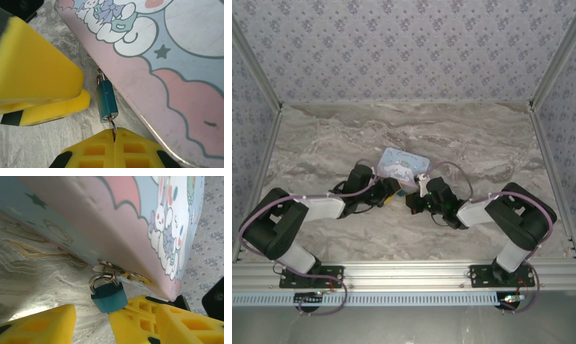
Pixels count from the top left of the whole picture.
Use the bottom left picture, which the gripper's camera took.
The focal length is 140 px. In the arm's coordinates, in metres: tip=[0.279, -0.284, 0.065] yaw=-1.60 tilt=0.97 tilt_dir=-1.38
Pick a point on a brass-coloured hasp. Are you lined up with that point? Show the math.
Brass-coloured hasp: pixel (120, 272)
Spot straight below the gripper: (96, 303)
Gap right in the image ≈ 0.006 m
Gap up in the image ≈ 0.026 m
Image right, in the arm's axes = (cos(yaw), sin(yaw)) = (cos(-1.60), sin(-1.60)) = (-0.029, -1.000)
Image up, in the arm's axes = (-sin(yaw), cos(yaw)) = (1.000, -0.029)
Move = gap right * image right + gap up * image up = 0.006 * (-0.029, -1.000) + 0.026 * (1.000, -0.029) = (0.026, -0.007) m
Target = tip + move = (0.279, -0.284) + (0.026, -0.007) = (0.305, -0.291) m
Distance to move = sqrt(0.026^2 + (-0.007)^2) = 0.027 m
Lined up (within 0.02 m)? 0.027 >= 0.02, so no
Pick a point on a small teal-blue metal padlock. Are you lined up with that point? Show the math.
Small teal-blue metal padlock: pixel (109, 297)
Spot straight below the gripper: (96, 303)
Gap right in the image ≈ 0.006 m
Gap up in the image ≈ 0.005 m
Image right, in the arm's axes = (cos(yaw), sin(yaw)) = (cos(-1.60), sin(-1.60)) = (-0.029, -1.000)
Image up, in the arm's axes = (-sin(yaw), cos(yaw)) = (1.000, -0.029)
Move = gap right * image right + gap up * image up = 0.006 * (-0.029, -1.000) + 0.005 * (1.000, -0.029) = (0.005, -0.006) m
Target = tip + move = (0.279, -0.284) + (0.005, -0.006) = (0.284, -0.290) m
Distance to move = sqrt(0.005^2 + (-0.006)^2) = 0.008 m
Lined up (within 0.02 m)? 0.008 < 0.02, so yes
